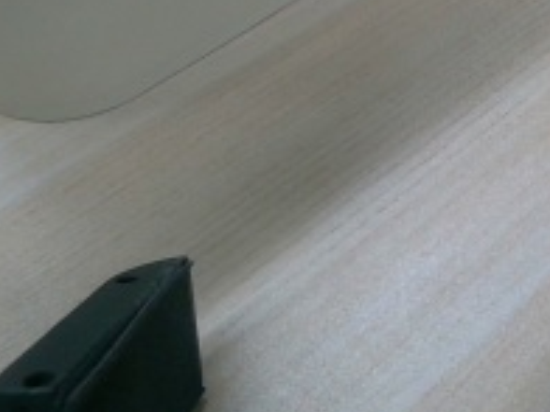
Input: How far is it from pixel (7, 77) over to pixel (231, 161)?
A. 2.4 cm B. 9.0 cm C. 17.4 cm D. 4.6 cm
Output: D
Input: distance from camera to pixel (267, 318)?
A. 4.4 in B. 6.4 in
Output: A
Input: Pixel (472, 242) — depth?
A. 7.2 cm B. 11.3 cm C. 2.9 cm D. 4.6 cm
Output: B
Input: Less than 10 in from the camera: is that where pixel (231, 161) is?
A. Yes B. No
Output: A
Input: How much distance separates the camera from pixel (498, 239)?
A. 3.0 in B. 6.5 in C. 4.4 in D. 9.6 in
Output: C
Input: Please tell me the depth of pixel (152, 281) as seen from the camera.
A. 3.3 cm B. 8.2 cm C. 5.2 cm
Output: B
